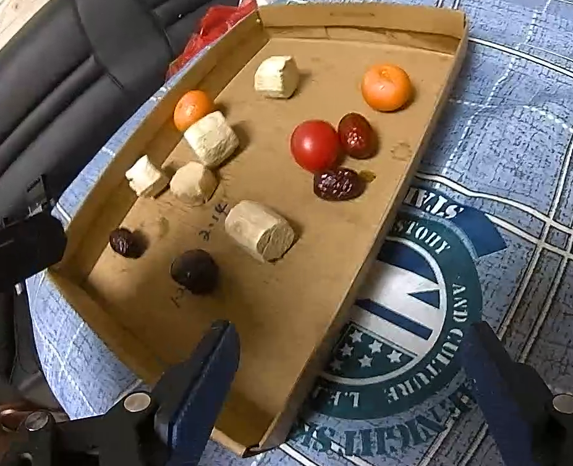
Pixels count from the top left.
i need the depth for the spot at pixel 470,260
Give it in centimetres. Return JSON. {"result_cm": 17.5}
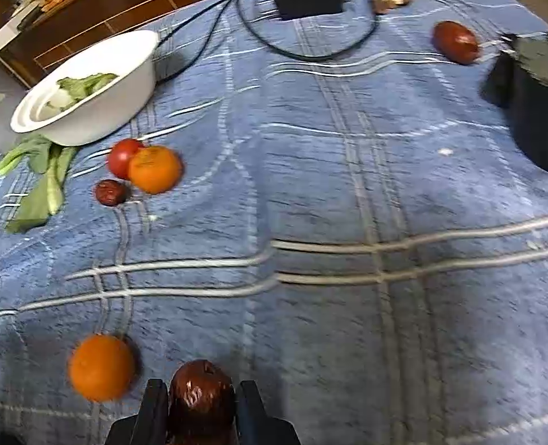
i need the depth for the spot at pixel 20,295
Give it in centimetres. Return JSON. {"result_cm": 20.4}
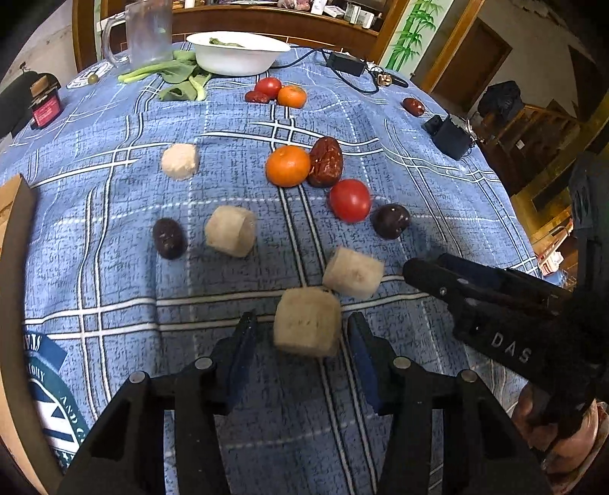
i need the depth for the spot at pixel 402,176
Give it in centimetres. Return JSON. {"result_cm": 21.9}
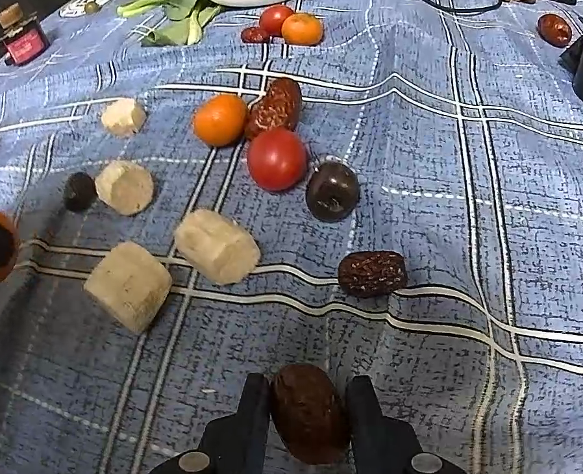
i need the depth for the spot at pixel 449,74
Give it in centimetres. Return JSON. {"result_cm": 25.0}
